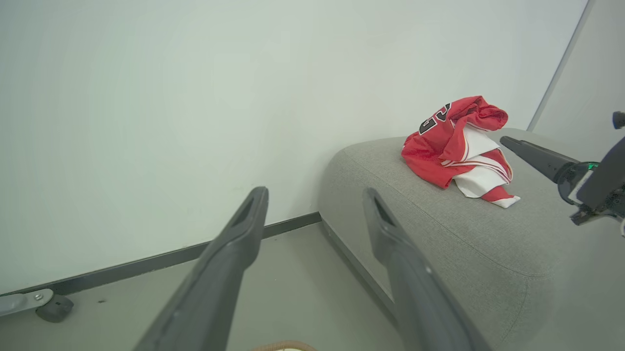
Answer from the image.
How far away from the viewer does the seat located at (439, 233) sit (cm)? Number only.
44.2
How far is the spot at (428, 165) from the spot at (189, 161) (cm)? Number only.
55.5
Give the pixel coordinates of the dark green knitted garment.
Dark green knitted garment not found.
